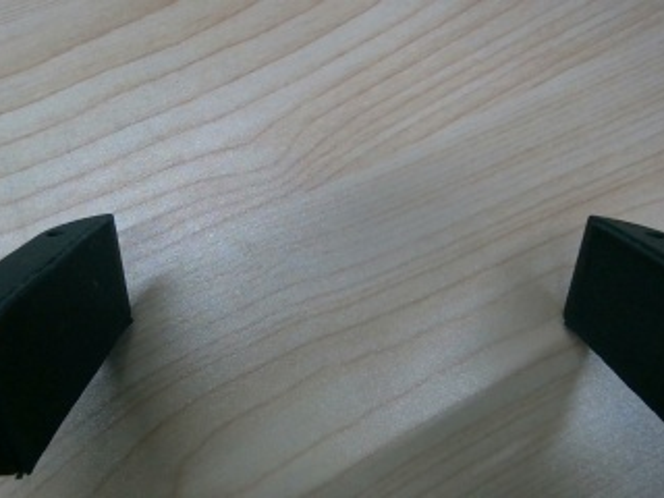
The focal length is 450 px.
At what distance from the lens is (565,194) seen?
121mm

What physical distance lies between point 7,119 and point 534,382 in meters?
0.151

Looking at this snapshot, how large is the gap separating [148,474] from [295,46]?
4.66 inches

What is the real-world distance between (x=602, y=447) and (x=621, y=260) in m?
0.049

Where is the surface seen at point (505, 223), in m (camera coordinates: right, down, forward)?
(0.044, -0.007, 0.116)

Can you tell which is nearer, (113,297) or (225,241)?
(113,297)

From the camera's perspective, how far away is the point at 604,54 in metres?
0.139

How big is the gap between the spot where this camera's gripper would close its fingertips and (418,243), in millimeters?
15

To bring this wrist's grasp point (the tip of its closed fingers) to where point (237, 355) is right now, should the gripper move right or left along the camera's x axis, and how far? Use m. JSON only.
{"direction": "left", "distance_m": 0.028}

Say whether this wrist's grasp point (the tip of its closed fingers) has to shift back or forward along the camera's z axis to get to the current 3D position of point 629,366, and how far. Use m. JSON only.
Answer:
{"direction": "back", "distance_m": 0.036}

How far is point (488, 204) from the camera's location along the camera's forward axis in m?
0.118

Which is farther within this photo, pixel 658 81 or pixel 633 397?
pixel 658 81

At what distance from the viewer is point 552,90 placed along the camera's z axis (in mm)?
133

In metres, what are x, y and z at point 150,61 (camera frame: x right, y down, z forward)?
(-0.053, -0.055, 0.129)

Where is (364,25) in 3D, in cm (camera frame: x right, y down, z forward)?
(1.0, -6.8, 13.8)

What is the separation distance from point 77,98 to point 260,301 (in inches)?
3.11

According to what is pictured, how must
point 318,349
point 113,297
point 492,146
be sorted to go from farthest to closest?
point 492,146 > point 318,349 > point 113,297

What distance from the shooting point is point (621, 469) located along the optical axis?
0.329 ft

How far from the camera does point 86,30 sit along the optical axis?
0.132 m

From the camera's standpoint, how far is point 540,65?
0.446 ft

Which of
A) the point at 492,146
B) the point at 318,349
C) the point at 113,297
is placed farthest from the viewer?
the point at 492,146

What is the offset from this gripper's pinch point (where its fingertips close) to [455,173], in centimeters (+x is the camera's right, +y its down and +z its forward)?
(2.6, -2.2, 1.0)

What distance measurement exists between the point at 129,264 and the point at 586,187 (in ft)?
0.397

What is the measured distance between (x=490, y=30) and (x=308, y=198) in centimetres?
8.1

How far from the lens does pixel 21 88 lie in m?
0.124

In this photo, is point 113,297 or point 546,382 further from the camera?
point 546,382

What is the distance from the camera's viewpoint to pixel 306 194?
4.59 inches
